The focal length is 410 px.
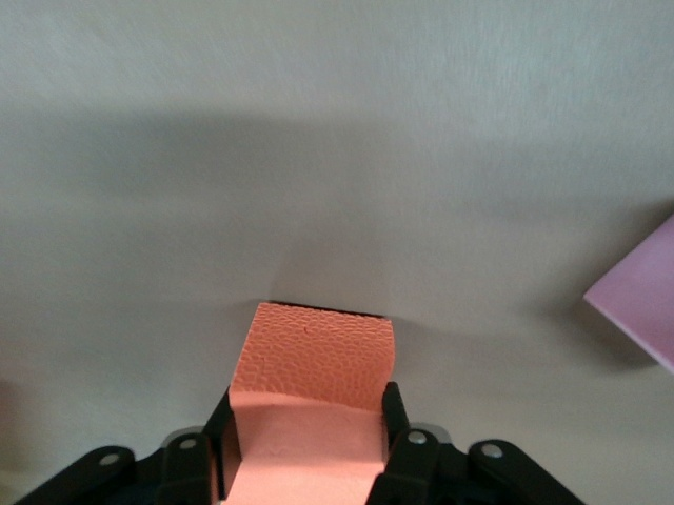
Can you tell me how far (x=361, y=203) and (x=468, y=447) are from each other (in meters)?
0.144

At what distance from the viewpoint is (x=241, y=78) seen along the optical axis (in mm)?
156

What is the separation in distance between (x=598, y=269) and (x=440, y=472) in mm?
127

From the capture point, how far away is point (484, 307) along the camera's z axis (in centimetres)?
18.7

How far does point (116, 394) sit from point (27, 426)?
5.6 centimetres

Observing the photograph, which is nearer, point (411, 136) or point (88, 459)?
point (88, 459)

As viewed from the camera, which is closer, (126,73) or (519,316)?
(126,73)

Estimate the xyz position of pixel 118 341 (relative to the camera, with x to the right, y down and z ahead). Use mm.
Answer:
(-107, 42, 196)

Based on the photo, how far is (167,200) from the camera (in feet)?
0.564

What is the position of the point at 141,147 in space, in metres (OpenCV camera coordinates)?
(-0.081, -0.043, 0.165)

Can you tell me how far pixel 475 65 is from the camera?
0.501 ft

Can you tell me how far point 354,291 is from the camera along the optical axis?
185 mm

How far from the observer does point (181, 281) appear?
0.606ft

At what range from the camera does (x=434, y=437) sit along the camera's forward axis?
0.115m

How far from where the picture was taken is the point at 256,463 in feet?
0.468

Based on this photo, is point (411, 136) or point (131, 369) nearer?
point (411, 136)

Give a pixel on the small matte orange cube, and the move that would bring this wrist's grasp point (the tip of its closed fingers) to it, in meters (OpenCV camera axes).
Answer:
(313, 389), offset (0.002, -0.014, -0.026)
